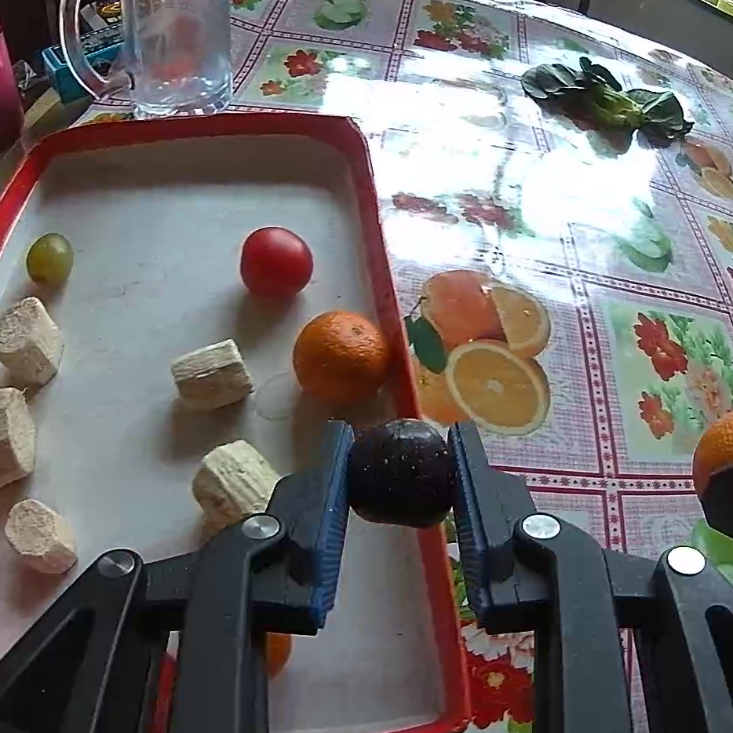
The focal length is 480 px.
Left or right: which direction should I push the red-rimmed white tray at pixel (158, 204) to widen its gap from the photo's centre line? left
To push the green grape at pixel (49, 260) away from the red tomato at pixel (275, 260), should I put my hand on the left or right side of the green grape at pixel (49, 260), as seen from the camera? right
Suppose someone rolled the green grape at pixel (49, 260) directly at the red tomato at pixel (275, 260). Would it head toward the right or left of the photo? right
